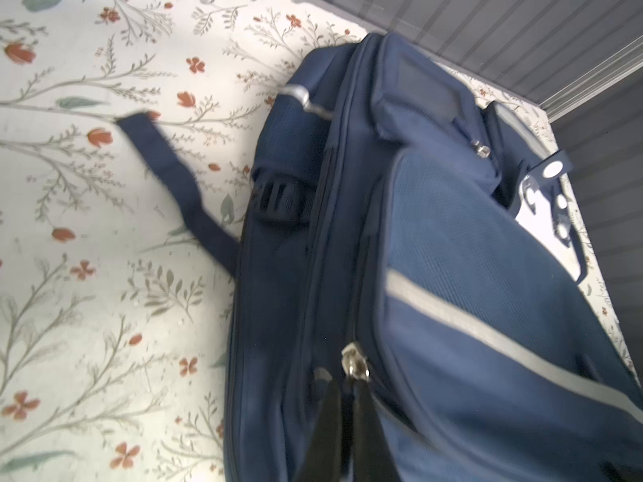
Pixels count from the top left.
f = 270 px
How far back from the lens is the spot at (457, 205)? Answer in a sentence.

The distance from the camera to the spot at (457, 205) is 148 millimetres.

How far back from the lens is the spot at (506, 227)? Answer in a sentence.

The distance from the camera to the spot at (506, 227) is 160 millimetres.

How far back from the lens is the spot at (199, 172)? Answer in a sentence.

The distance from the camera to the spot at (199, 172) is 245 millimetres.

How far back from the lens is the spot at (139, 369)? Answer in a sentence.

The distance from the camera to the spot at (139, 369) is 194 millimetres.

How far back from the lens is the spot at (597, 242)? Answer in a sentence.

The distance from the camera to the spot at (597, 242) is 541 millimetres.

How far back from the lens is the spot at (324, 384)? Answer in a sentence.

The distance from the camera to the spot at (324, 384) is 112 millimetres.

